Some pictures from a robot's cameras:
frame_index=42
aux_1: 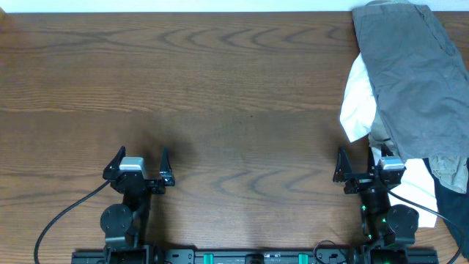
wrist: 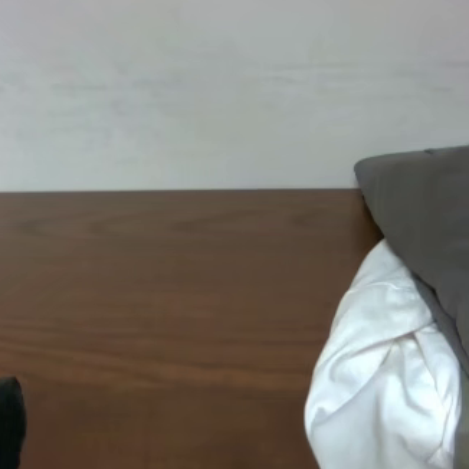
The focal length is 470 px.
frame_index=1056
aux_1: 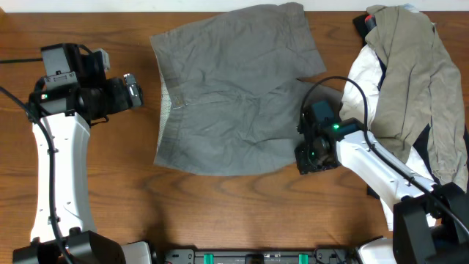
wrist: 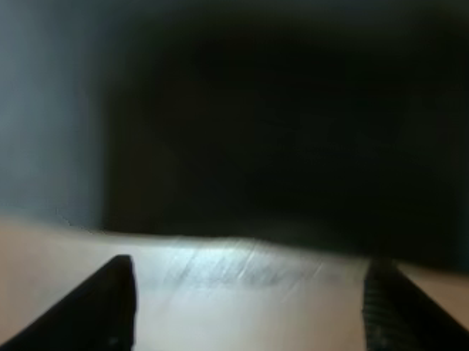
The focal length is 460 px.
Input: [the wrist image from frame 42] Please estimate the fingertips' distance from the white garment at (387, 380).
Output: About 225 mm.
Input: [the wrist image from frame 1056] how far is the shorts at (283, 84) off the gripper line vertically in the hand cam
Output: About 33 mm up.
